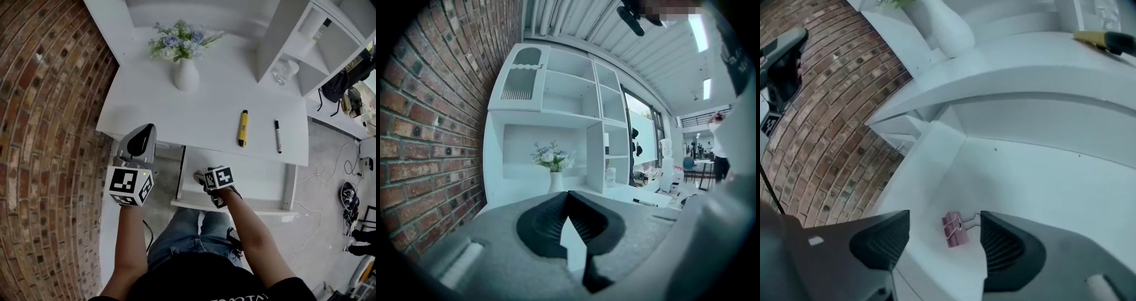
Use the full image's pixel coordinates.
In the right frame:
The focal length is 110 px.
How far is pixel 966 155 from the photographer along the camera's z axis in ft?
0.605

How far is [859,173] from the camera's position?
1.608ft

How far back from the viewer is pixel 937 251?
111 mm

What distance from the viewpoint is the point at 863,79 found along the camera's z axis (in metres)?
0.441

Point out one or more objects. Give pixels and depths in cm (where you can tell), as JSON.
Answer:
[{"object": "drawer floor", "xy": [1054, 193]}, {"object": "pink binder clip", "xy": [954, 231], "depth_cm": 10.6}]

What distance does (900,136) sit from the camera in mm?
280

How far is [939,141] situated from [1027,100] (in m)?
0.123

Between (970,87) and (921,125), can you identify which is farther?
(921,125)

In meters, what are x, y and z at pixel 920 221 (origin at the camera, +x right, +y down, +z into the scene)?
(-0.044, 0.110, 0.146)

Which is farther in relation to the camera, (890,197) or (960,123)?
(960,123)

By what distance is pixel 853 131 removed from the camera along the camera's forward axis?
451 mm

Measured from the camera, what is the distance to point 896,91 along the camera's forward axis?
1.950ft

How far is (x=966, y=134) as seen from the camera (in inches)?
8.18

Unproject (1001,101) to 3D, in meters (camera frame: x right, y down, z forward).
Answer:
(0.065, -0.060, 0.120)

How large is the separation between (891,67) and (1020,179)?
0.812 metres

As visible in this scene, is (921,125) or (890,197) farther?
(921,125)

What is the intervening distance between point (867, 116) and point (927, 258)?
65.6 cm

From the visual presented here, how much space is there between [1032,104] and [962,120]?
0.347 feet
